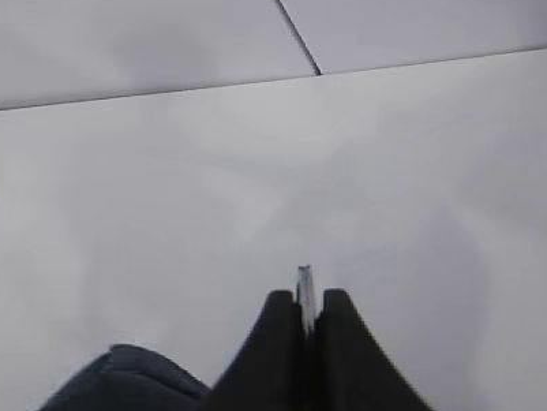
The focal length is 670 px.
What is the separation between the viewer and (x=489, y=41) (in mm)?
356

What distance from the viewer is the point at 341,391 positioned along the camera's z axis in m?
0.084

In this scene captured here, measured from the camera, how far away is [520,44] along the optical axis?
0.354 meters

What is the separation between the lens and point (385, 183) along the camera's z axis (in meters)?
0.362

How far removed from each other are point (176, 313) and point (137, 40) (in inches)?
6.54

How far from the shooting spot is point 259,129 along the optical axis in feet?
1.374

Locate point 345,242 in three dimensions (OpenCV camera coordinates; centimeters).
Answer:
(3.9, 2.0, 35.6)

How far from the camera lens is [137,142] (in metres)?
0.460

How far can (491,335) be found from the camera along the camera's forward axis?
0.993 ft

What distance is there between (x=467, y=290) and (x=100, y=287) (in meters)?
0.222

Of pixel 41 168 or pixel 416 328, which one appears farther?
pixel 41 168

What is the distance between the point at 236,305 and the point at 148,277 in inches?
2.57

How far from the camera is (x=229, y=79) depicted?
1.438 feet

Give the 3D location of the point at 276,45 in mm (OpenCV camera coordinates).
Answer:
(2, -94, 394)

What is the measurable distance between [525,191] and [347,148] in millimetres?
104

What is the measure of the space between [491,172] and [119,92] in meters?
0.271

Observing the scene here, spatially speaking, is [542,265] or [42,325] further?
[42,325]

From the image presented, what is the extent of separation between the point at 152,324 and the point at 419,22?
22.3cm

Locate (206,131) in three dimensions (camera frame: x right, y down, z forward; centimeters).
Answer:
(-4.3, -4.8, 43.7)

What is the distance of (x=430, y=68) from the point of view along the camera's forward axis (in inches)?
15.04
